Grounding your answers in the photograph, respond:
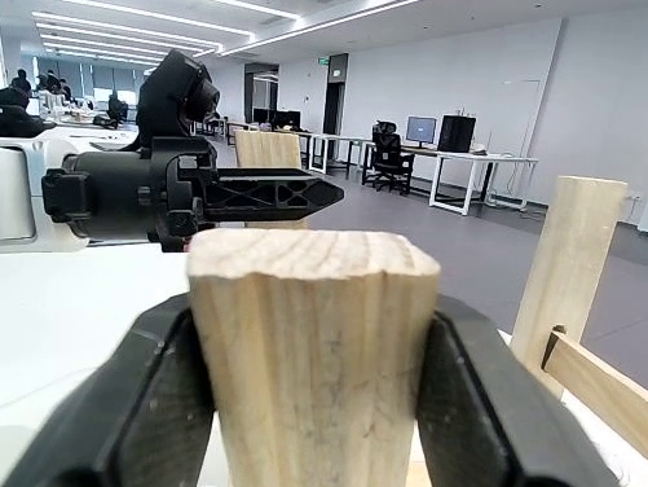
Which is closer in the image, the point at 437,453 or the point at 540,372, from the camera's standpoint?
the point at 437,453

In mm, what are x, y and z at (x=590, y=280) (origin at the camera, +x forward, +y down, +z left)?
(226, 21, -152)

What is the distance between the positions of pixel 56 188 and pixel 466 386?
20.9cm

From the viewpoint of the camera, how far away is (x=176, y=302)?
80 millimetres

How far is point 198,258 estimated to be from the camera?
0.235ft

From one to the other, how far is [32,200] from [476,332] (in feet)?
0.720

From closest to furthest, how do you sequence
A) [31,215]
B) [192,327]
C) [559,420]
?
1. [559,420]
2. [192,327]
3. [31,215]

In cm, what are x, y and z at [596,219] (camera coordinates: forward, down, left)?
(20.7, -1.2, -14.1)

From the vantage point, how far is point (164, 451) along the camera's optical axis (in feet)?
0.202

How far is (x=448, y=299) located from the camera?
0.267 ft

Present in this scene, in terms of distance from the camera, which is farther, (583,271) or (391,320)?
(583,271)

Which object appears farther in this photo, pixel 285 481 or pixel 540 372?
pixel 540 372

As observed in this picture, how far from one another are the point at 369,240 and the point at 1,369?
15.99 inches

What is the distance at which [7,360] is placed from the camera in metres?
0.350

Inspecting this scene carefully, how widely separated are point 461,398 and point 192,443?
0.050m

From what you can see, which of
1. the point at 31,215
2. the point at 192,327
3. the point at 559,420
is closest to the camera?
the point at 559,420

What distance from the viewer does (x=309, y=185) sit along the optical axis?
221 millimetres

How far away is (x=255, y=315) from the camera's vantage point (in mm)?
69

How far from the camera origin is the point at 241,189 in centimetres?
21.6

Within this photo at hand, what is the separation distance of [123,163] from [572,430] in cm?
21.4

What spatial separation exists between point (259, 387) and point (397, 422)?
3.1 cm

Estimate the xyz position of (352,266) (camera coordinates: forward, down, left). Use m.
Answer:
(0.071, 0.004, -0.005)

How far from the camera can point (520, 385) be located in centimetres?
6.0
